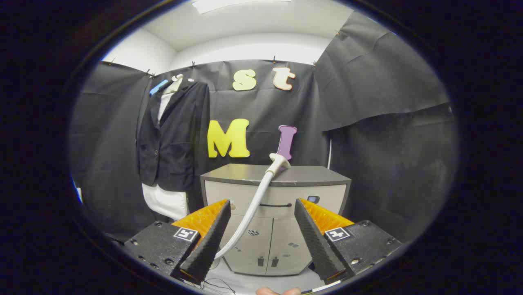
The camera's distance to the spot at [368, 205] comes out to 44.3 cm.
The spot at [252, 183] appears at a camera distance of 40.9 cm.
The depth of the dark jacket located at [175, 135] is 48.0 cm.
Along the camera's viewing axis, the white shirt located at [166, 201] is 42.8 cm out.
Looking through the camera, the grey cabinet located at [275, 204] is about 40.5 cm away.
